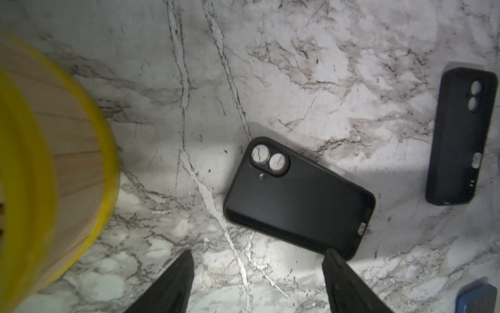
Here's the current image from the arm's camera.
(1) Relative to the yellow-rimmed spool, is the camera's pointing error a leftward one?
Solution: no
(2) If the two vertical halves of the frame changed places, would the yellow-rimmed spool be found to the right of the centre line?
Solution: yes
